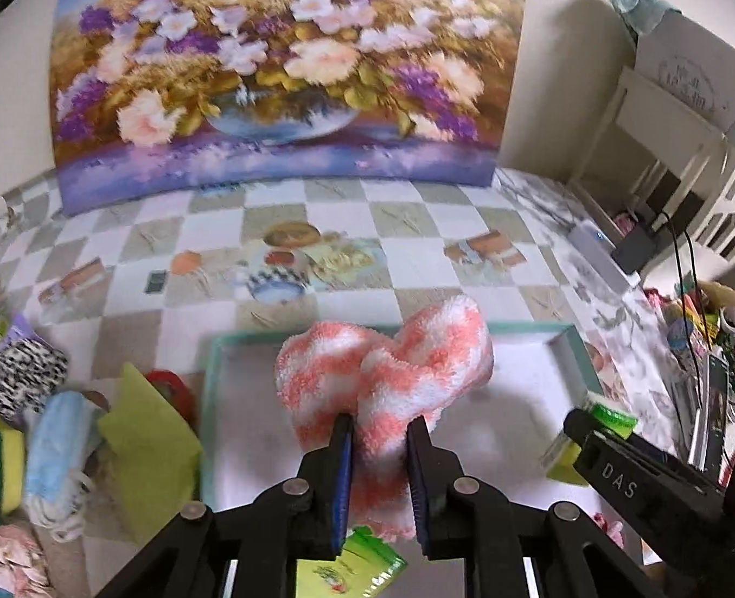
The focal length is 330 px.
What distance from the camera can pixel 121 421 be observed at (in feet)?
0.52

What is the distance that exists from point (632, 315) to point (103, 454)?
22.07 inches

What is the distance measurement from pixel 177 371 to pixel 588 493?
0.33m

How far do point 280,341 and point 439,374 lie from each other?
0.14m

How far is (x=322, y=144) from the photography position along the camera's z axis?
1.159ft

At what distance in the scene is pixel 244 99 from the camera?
300mm

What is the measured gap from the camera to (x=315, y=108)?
12.82 inches

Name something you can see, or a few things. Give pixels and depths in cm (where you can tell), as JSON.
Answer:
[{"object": "blue face mask", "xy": [59, 443]}, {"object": "fuzzy pink-and-white cloth", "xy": [388, 360], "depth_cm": 10.4}, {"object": "green pack", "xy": [613, 418], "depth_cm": 15.2}, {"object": "leopard-print roll", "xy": [18, 372]}, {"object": "yellow-green cloth", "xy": [149, 443], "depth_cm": 14.9}]

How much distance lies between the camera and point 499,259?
1.095ft

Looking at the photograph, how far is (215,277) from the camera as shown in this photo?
0.873 feet

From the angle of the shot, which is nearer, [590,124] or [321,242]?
[321,242]

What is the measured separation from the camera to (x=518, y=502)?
0.18m

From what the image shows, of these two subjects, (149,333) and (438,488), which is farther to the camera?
(149,333)

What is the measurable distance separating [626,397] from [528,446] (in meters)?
0.15

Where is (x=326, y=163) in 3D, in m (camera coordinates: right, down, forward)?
(-0.048, -0.160, 0.367)

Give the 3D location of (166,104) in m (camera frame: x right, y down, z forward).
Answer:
(-0.221, -0.223, 0.274)

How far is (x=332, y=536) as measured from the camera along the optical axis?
60mm

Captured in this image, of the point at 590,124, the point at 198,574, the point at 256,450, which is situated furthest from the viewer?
the point at 590,124
